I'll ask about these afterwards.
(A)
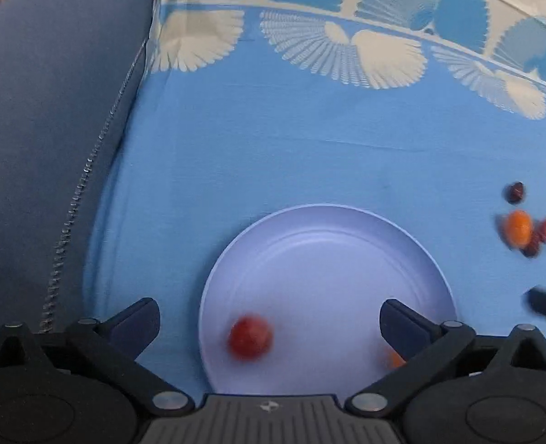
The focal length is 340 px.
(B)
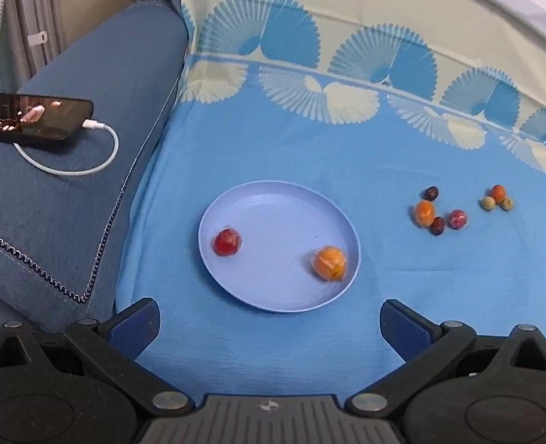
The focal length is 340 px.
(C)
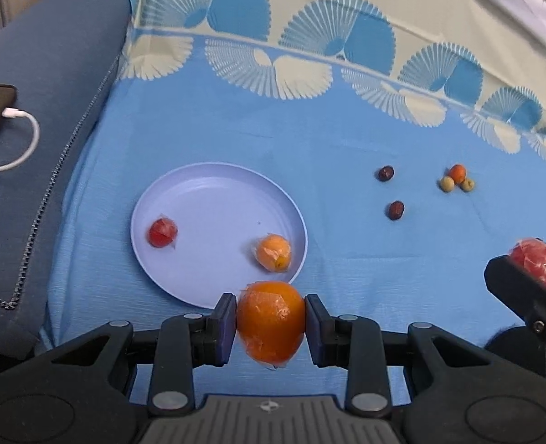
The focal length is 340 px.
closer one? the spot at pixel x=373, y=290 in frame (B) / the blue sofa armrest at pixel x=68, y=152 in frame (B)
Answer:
The blue sofa armrest at pixel x=68, y=152 in frame (B)
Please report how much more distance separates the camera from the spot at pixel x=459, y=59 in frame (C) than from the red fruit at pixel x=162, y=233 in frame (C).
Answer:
~34.7 cm
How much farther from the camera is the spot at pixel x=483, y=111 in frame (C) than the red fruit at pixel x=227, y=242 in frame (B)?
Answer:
40.8 cm
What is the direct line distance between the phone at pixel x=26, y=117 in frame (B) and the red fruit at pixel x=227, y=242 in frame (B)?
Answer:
~27.0 cm
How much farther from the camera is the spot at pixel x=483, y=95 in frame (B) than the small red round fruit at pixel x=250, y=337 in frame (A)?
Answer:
50.3 cm
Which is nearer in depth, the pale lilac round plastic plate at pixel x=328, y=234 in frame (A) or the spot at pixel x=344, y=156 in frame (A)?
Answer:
The pale lilac round plastic plate at pixel x=328, y=234 in frame (A)
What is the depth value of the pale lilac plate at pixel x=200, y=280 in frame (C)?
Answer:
~35.1 cm
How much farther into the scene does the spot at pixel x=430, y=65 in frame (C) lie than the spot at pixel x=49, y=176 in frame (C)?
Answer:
~38.9 cm
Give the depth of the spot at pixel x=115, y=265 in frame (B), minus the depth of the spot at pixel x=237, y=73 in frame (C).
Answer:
-26.8 cm
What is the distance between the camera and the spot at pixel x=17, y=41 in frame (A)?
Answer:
~19.1 cm
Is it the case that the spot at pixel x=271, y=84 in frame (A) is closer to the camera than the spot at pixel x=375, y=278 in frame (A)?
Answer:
No
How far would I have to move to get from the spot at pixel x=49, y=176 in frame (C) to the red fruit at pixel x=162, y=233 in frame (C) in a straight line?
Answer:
~15.2 cm
